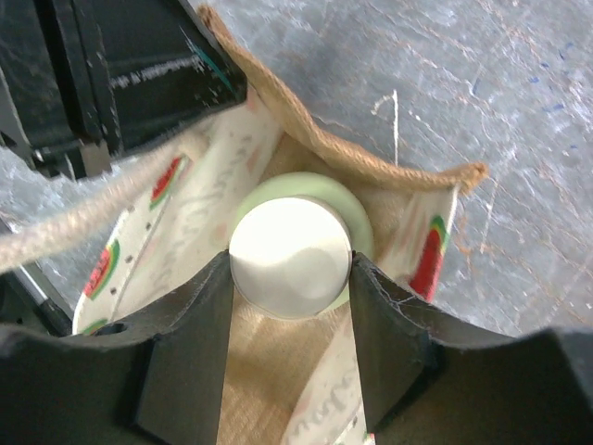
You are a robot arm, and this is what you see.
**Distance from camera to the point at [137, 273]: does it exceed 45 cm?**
Nope

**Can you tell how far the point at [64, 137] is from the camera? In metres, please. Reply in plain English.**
Relative to the camera, the point at [64, 137] sits at a depth of 0.089 m.

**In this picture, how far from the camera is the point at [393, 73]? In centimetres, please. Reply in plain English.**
From the viewpoint of this photo, the point at [393, 73] is 28.4 cm away.

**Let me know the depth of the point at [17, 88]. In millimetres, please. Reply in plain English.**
The camera is separated from the point at [17, 88] by 78 mm.

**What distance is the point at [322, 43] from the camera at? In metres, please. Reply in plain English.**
From where the picture was taken, the point at [322, 43] is about 0.288 m away.

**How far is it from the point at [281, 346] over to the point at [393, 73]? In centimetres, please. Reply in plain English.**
The vector from the point at [281, 346] to the point at [393, 73] has a length of 23.7 cm.

